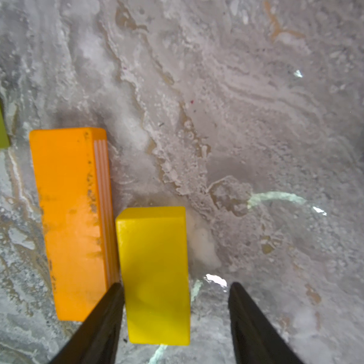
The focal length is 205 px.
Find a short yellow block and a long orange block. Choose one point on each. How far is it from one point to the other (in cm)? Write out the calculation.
Short yellow block: pixel (153, 268), depth ~ 9.1 cm
Long orange block: pixel (70, 220), depth ~ 9.1 cm
Offset in the image plane ~ 4.1 cm
Depth offset = 9.1 - 9.1 = 0.0 cm
Straight-line distance = sqrt(offset in the image plane**2 + depth offset**2) = sqrt(4.1**2 + 0.0**2) = 4.1 cm
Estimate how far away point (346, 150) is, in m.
0.09
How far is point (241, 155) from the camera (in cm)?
9.3
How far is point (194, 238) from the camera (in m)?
0.10
